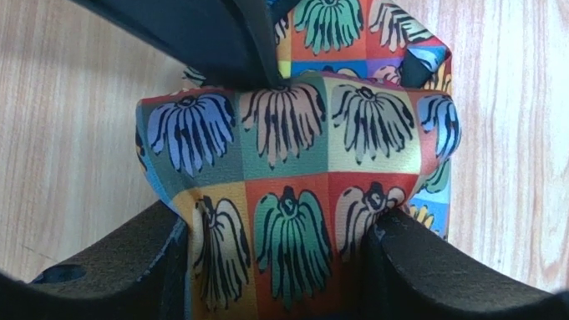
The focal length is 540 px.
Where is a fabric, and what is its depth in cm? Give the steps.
Pixel: (278, 165)
Opposite edges: (160, 198), (459, 127)
Size in pixels = sqrt((459 - 160)^2 + (198 - 127)^2) = 307 px
True size ≈ 6.1 cm
Depth = focal length * true size / size in pixels = 540 * 6.1 / 307 = 10.7 cm
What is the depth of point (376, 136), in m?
0.103
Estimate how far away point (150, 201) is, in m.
0.159
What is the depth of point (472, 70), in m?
0.162
